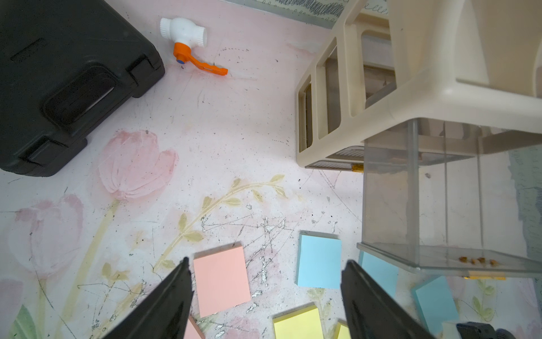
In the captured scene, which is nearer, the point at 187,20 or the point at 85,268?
the point at 85,268

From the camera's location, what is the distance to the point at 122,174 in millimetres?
295

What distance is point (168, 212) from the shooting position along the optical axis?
11.81 inches

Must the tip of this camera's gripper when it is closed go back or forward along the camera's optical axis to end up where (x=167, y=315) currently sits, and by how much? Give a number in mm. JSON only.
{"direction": "back", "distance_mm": 26}

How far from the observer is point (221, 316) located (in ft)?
0.952

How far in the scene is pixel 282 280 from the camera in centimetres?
31.9

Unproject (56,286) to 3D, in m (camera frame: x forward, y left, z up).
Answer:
(0.255, 0.283, -0.153)

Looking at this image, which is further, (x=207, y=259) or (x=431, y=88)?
(x=207, y=259)

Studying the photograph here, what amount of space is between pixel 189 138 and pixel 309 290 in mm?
319

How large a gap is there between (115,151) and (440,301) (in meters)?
0.634

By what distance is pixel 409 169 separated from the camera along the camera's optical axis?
144mm

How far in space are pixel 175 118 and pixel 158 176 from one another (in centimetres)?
9.7

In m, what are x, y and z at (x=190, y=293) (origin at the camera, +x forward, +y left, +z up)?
(0.087, 0.035, -0.055)

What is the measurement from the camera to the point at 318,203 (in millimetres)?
357

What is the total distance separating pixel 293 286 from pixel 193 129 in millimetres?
303

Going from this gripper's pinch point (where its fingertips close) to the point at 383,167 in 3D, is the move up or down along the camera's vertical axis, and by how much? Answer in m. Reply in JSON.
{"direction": "up", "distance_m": 0.048}

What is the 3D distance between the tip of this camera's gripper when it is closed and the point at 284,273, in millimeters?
258

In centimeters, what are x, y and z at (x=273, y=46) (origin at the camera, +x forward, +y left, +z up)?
(39.6, -1.3, 23.1)

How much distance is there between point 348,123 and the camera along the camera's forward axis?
0.204m

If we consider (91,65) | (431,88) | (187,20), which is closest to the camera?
(431,88)

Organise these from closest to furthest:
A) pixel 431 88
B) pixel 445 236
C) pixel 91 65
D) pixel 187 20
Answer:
pixel 431 88 < pixel 445 236 < pixel 91 65 < pixel 187 20

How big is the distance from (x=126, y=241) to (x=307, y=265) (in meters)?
0.285

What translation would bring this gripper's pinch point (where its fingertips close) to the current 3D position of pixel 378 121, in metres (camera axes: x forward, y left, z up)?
(0.070, -0.096, 0.086)

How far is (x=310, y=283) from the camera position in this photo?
31.9 centimetres

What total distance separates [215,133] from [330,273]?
11.98 inches

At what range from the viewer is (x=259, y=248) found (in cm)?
32.0

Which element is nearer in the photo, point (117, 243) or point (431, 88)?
point (431, 88)
